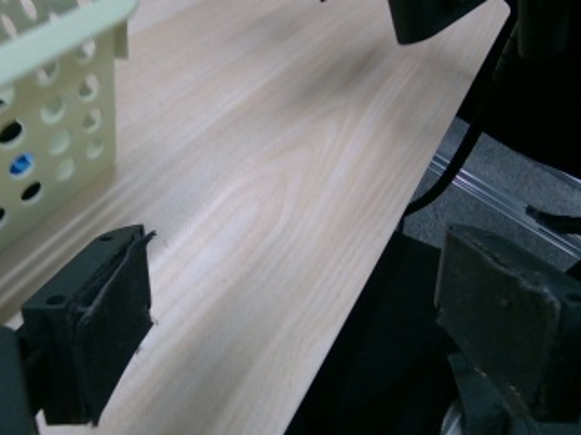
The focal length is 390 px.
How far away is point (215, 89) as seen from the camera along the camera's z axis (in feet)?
0.743

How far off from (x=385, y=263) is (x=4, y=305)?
0.262 m

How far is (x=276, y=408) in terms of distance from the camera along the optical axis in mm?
139

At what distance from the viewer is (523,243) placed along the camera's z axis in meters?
1.251

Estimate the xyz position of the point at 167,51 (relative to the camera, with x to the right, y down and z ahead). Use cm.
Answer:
(-7.5, -10.2, 23.5)

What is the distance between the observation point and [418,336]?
289 millimetres

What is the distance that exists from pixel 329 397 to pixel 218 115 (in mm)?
189

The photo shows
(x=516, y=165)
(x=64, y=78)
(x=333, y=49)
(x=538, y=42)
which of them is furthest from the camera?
(x=516, y=165)

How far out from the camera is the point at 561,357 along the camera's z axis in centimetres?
6.4

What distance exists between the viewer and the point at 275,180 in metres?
0.200

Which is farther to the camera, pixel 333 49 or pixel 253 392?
pixel 333 49

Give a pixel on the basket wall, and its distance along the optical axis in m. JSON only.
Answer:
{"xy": [15, 109], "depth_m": 0.102}

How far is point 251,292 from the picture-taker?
16.1 centimetres

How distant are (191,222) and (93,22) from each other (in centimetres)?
9.0

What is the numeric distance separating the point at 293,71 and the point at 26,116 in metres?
0.183

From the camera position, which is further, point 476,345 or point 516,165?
point 516,165

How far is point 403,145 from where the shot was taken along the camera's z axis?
24.7cm

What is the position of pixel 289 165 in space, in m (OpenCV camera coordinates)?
(-0.001, -0.027, 0.209)
